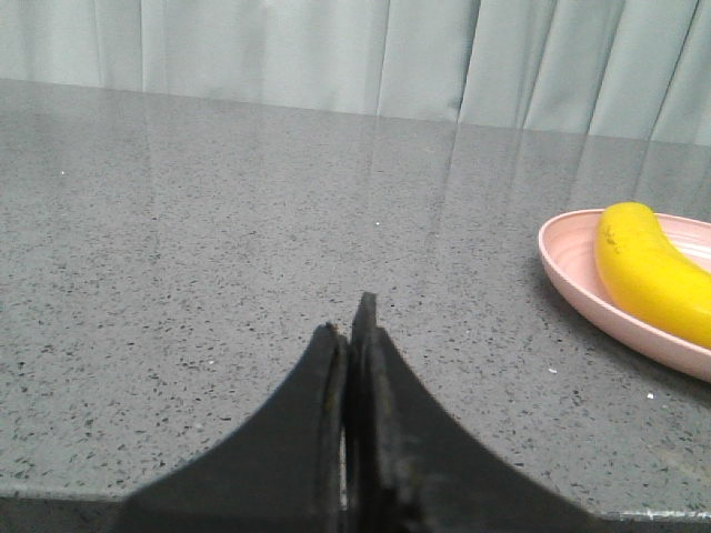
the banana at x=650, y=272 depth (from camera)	0.277 m
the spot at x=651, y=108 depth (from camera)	0.779 m
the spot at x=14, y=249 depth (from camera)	0.322 m
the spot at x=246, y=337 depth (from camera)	0.263 m
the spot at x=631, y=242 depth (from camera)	0.307 m
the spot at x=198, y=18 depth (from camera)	0.708 m
